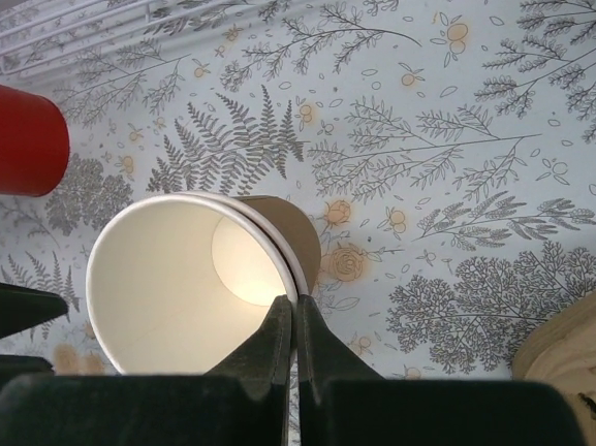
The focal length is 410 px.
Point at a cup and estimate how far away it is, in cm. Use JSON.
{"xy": [18, 129], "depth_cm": 36.2}
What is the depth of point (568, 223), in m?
0.256
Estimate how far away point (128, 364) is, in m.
0.167
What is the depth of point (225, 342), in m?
0.198
